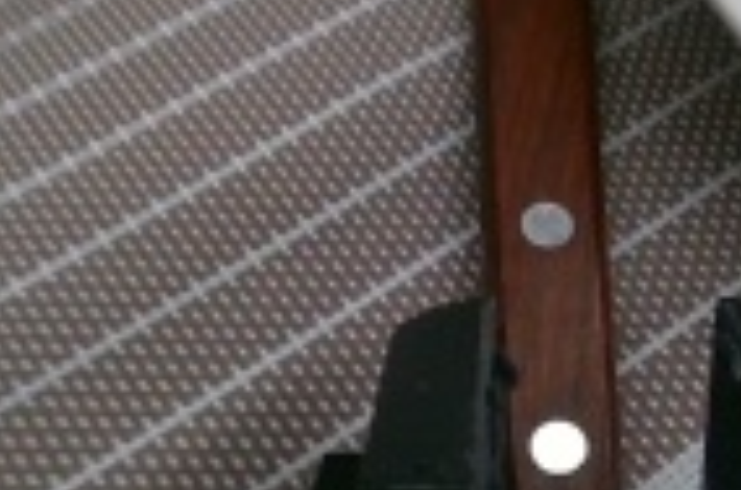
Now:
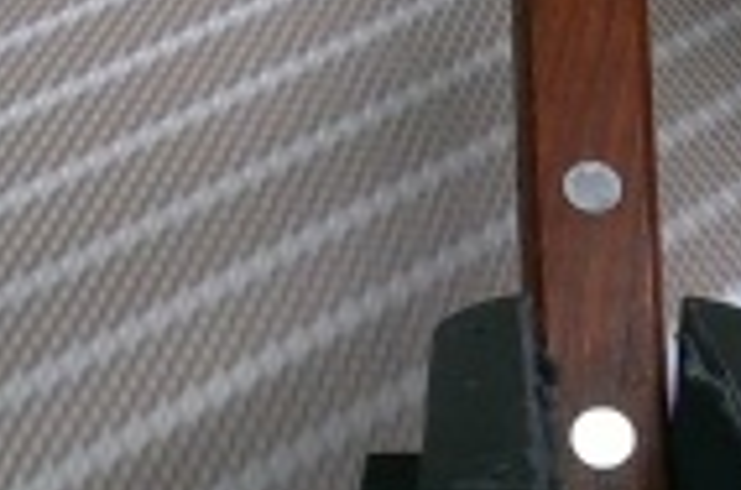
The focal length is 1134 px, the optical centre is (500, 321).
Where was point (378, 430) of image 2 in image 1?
out of view
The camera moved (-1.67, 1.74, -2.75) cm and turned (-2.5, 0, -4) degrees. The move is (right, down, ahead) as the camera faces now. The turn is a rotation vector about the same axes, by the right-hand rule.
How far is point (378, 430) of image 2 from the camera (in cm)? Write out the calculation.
Same point in image 1: out of view, so can't triangulate
Depth by eye: about 14.2 cm
